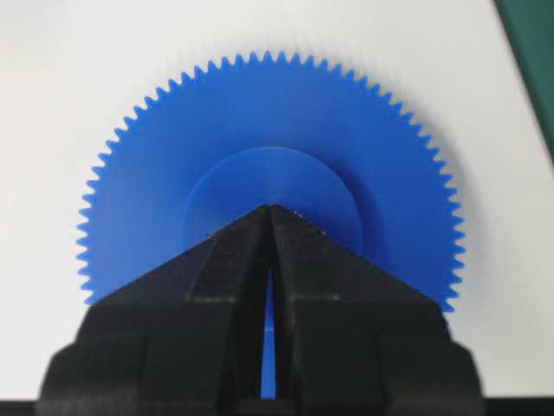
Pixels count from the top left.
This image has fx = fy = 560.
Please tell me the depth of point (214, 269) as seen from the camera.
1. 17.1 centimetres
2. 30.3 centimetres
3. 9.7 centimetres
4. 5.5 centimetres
3
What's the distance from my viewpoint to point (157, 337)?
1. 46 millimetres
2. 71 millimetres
2
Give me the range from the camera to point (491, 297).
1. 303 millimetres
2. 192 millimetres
2
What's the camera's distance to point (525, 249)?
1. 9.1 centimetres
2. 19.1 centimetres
2
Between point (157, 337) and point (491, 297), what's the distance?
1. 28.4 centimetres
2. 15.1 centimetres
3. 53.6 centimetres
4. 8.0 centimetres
2
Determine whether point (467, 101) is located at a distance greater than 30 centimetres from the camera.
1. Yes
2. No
2
